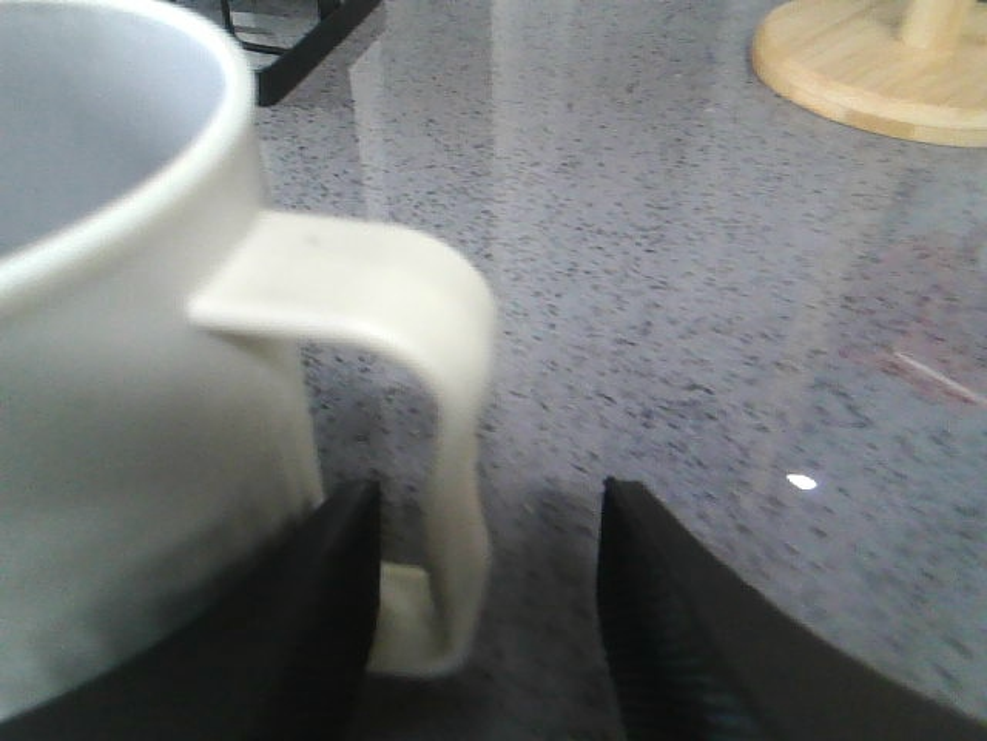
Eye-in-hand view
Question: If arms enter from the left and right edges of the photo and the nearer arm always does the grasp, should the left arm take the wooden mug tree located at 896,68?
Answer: No

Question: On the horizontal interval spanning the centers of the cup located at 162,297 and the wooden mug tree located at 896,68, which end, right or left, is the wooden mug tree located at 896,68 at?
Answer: Right

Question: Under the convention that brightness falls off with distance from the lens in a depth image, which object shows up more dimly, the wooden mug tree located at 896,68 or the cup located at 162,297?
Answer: The wooden mug tree

